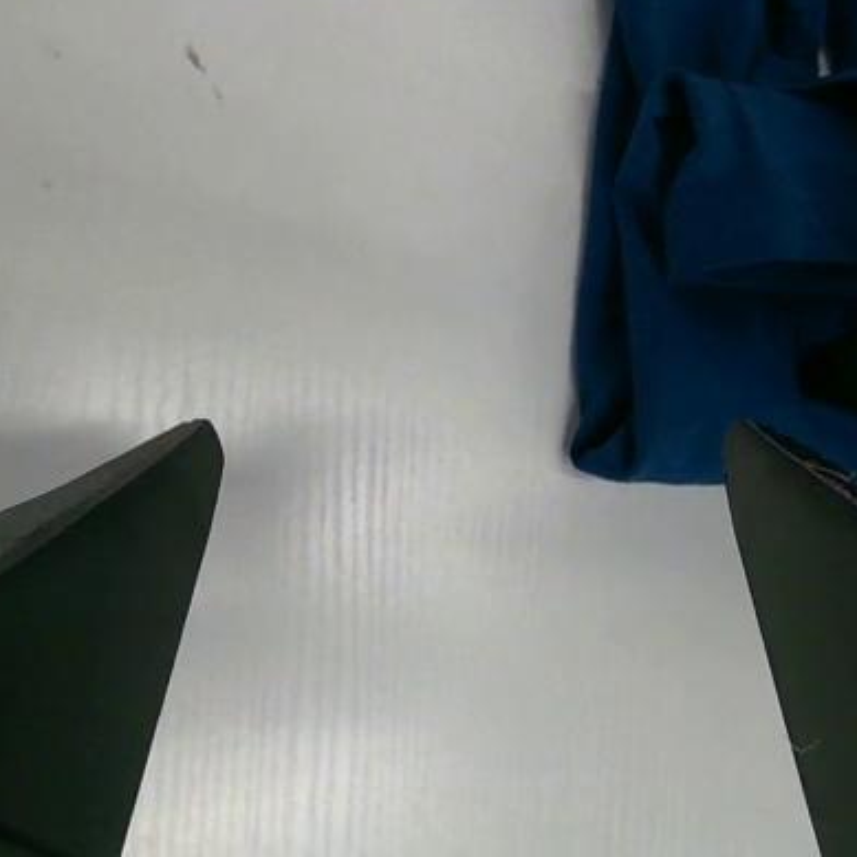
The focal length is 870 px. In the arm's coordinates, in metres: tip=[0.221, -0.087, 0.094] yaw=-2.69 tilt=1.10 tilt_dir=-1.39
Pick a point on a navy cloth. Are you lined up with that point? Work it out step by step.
Navy cloth: at (778, 205)
Spot straight below the gripper: (314, 450)
Error right in the picture: about 0.126 m
Error up in the picture: about 0.072 m
Picture right, in the arm's axes = (cos(yaw), sin(yaw)) = (cos(-2.69), sin(-2.69)) = (-0.900, -0.436)
Picture up, in the arm's axes = (-sin(yaw), cos(yaw)) = (0.436, -0.900)
Move = error right * picture right + error up * picture up = 0.126 * (-0.900, -0.436) + 0.072 * (0.436, -0.900) = (-0.082, -0.120) m
Target = tip + move = (0.221, -0.087) + (-0.082, -0.120) = (0.139, -0.207) m
Length of the move = sqrt((-0.082)^2 + (-0.120)^2) = 0.145 m
Lined up (within 0.02 m)? 0.145 >= 0.02, so no
